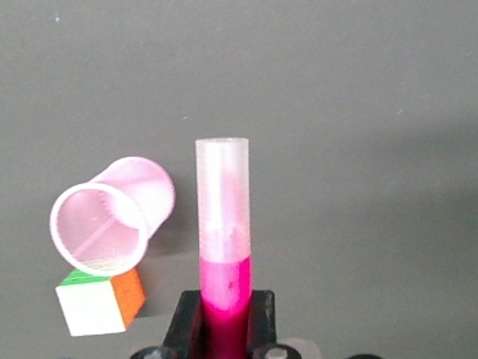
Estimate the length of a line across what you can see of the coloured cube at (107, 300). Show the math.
Real size ≈ 9.3 cm
Edge pixels: (60, 304), (145, 298)
Apparent size = √((145 - 60)² + (304 - 298)²) = 85 px
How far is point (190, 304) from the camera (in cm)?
15.2
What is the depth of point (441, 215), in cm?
49.1
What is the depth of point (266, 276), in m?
0.535
